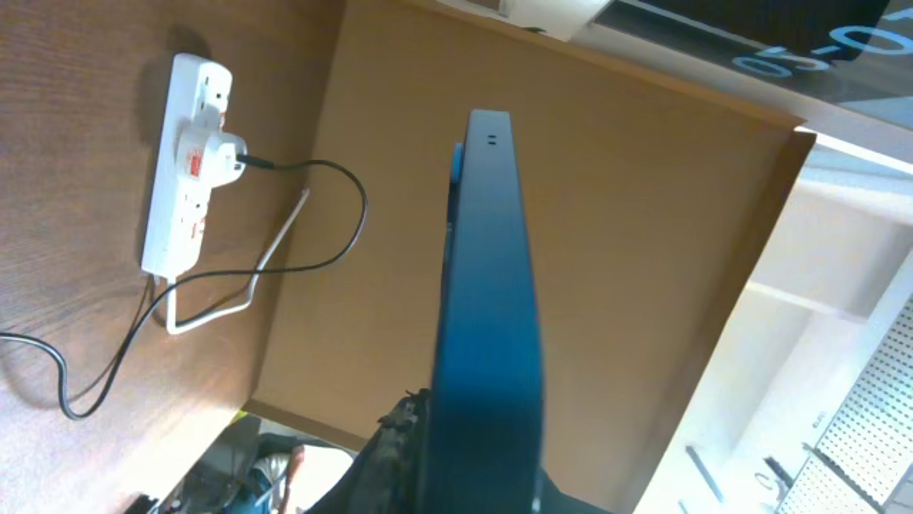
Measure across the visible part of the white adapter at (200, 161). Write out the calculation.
Actual span ≈ 20.7 cm
Edge pixels: (183, 272), (216, 63)
Apparent span = √((216 − 183)² + (272 − 63)²) = 212 px
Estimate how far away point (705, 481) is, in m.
2.503
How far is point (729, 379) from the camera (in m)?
2.362
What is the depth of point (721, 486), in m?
2.438
